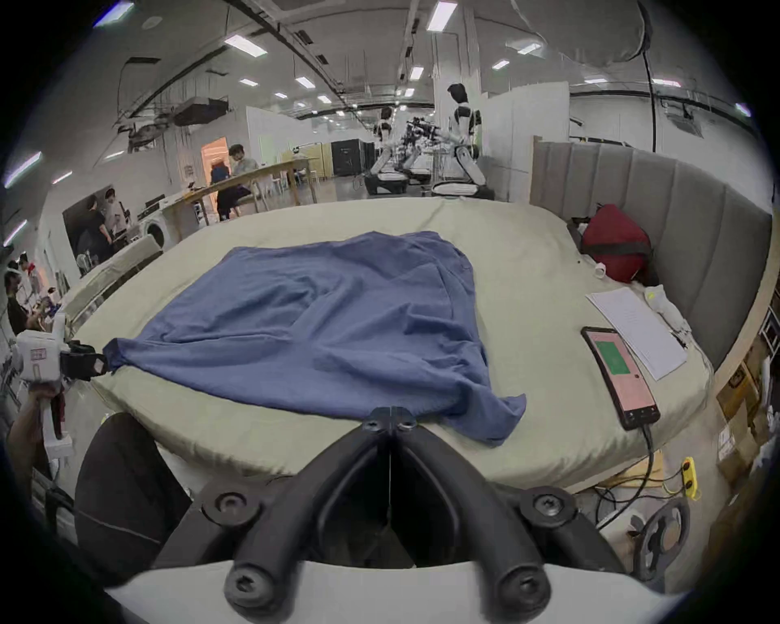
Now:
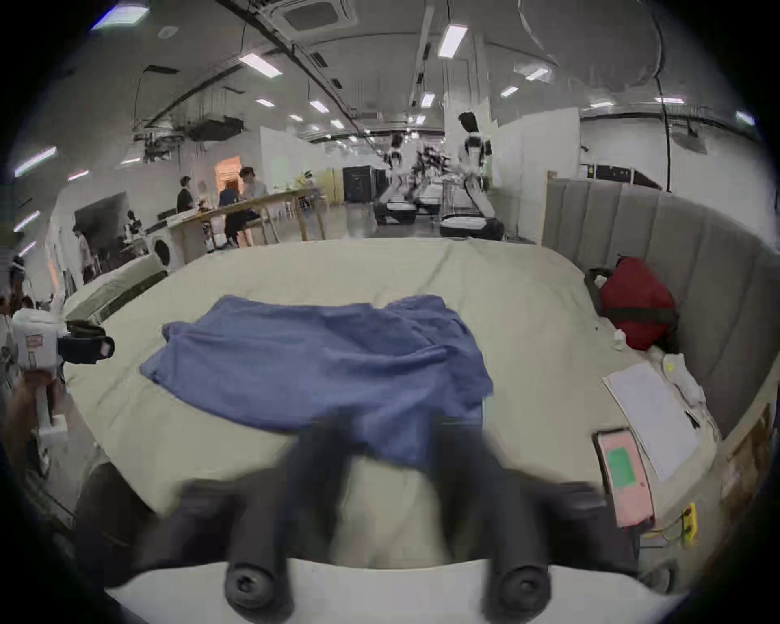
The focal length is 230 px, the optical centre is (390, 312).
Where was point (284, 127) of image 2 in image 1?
[270, 105]
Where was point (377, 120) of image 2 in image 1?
[364, 94]
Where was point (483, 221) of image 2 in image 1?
[474, 187]
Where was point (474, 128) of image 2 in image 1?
[464, 99]
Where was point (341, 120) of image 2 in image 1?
[328, 95]
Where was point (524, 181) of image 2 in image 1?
[514, 151]
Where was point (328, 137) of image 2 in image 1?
[314, 112]
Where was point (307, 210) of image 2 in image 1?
[298, 184]
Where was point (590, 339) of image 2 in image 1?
[572, 268]
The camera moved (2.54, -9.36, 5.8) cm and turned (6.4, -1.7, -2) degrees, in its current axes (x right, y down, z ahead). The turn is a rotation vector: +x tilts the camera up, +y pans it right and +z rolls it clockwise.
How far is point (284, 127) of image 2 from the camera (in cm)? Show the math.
Match in image 1: (270, 105)
Lens distortion: too large to triangulate
Estimated depth ≈ 587.8 cm
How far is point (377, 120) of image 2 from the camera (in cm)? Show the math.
Match in image 1: (364, 94)
Lens distortion: too large to triangulate
Estimated depth ≈ 609.5 cm
